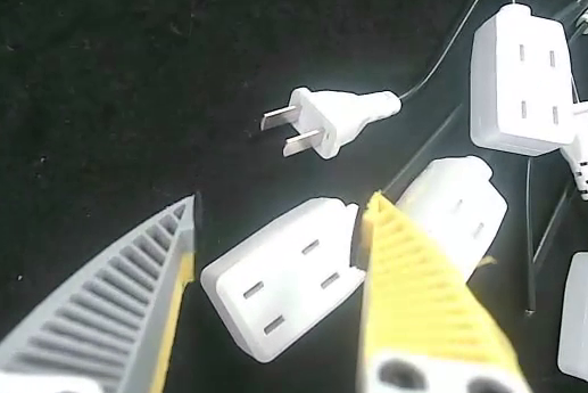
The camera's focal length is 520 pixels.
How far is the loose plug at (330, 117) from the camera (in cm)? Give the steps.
True span ≈ 2.1 cm
Opposite edges: (328, 159), (332, 92)
Span in pixels = √((332 − 328)² + (159 − 92)²) = 67 px
Depth = focal length × true span / span in pixels = 520 × 2.1 / 67 = 16.3 cm
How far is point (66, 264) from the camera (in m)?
0.145
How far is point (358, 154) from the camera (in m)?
0.175
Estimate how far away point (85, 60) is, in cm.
14.9
